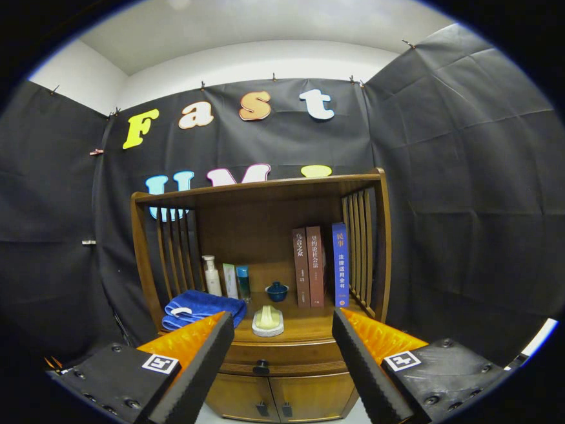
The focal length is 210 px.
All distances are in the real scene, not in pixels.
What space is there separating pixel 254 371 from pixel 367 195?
0.54 metres

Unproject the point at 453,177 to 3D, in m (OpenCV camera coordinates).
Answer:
(0.700, -0.178, 0.646)

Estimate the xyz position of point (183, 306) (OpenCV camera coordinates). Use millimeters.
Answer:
(-252, 271, 443)

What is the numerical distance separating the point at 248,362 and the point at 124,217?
119.7 cm

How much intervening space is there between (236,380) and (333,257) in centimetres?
46.5

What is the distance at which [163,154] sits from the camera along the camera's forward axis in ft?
3.68

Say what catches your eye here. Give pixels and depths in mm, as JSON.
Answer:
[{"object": "dark knob", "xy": [261, 367], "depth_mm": 331}]

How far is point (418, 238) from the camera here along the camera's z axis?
83.9cm

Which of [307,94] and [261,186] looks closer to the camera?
[261,186]

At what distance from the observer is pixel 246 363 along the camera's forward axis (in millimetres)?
361

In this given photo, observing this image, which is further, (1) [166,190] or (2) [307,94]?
(2) [307,94]

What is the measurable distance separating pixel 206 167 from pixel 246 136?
0.31m

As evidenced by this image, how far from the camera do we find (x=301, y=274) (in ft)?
1.84

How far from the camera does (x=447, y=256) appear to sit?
0.66 meters

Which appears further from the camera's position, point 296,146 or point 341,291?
point 296,146

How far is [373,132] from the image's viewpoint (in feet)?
3.87

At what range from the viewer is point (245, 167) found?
1.12 m

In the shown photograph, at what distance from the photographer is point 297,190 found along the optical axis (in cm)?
49.4
